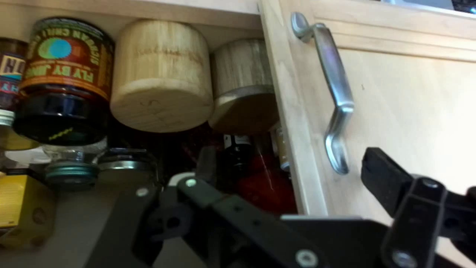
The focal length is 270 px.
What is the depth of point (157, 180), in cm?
34.7
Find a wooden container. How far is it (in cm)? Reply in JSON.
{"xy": [161, 99], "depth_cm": 21.8}
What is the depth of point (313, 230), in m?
0.090
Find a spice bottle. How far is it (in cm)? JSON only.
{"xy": [65, 86], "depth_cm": 19.8}
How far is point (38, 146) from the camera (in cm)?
25.0
